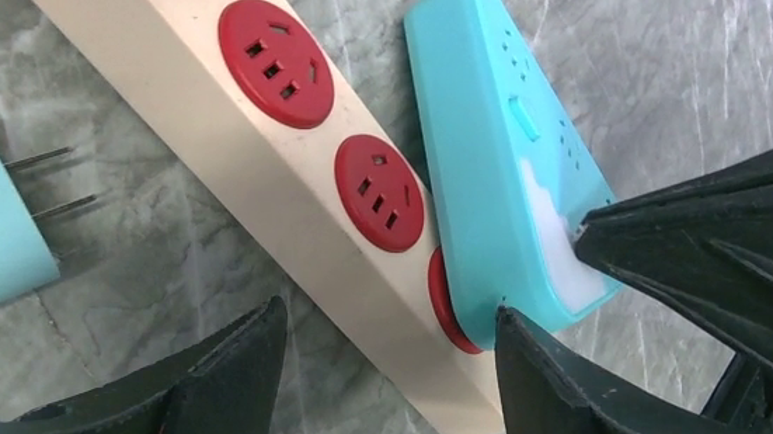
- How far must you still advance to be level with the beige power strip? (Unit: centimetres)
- 3.7 cm or so.
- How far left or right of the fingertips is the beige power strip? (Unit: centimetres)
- 5.6 cm left or so.
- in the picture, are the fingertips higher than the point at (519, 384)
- Yes.
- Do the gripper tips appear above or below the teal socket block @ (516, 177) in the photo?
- The gripper tips appear below the teal socket block @ (516, 177) in the photo.
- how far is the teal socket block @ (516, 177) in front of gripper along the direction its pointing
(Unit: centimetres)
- Approximately 3.8 cm.
